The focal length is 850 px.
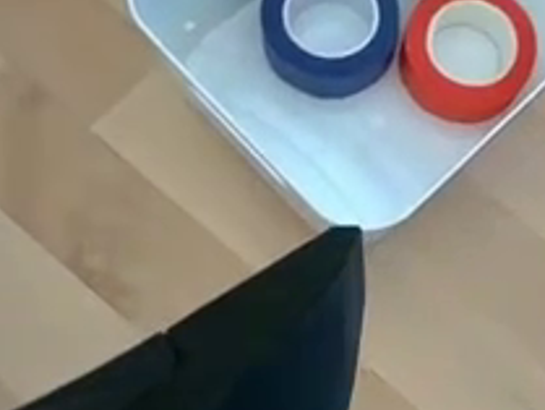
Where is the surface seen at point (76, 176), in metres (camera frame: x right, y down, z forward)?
(-0.079, -0.013, 0.392)

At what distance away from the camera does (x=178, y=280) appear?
37.9 cm

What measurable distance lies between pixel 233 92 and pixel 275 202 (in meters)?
0.054

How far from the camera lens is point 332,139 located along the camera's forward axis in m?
0.388

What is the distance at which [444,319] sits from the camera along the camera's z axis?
14.52 inches

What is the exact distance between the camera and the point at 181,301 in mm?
376

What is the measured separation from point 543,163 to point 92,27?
0.707ft

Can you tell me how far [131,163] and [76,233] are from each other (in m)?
0.036

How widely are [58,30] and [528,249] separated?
233 mm

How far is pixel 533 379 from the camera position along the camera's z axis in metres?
0.360

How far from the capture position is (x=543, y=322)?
36.6cm

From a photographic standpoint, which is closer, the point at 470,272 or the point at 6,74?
the point at 470,272

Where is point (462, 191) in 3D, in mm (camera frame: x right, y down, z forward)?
(87, -6, 382)

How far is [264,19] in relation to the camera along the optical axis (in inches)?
14.88

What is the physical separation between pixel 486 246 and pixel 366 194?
59 mm

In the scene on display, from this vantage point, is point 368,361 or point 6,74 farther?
point 6,74

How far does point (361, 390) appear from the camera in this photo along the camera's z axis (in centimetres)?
36.4

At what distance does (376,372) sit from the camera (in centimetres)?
36.5

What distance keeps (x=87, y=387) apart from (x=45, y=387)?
12.29 inches

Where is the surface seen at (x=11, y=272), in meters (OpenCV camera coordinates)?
(-0.100, 0.026, 0.382)
